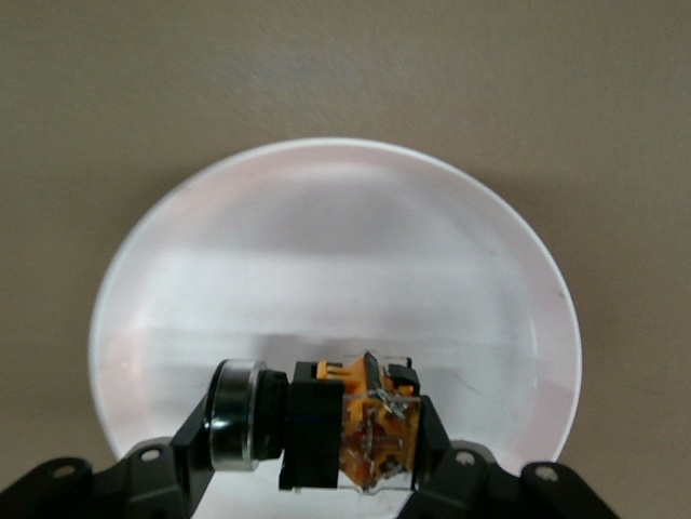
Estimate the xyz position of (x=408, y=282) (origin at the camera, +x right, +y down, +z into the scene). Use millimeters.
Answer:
(24, 8, 164)

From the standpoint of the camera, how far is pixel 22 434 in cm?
18.8

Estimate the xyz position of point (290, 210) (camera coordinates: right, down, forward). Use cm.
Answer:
(-2.1, -1.9, 15.7)

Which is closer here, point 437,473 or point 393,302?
point 437,473

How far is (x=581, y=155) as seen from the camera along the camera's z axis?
15.2cm

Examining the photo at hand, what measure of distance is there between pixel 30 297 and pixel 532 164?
0.207 meters

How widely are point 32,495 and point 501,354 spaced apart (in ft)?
0.505

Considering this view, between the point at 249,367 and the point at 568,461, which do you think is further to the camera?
the point at 568,461

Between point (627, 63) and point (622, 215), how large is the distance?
54mm

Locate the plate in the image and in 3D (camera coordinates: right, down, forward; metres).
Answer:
[335, 249], at (-0.005, -0.005, 0.161)

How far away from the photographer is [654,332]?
169 millimetres

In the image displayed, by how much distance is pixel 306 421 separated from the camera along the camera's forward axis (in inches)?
4.87

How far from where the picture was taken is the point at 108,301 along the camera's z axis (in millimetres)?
152

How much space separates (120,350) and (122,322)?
0.012m

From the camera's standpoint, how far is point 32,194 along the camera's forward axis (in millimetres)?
161

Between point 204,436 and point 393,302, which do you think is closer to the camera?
point 204,436

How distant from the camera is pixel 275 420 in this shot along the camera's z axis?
5.01 inches

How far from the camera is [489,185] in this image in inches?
6.15
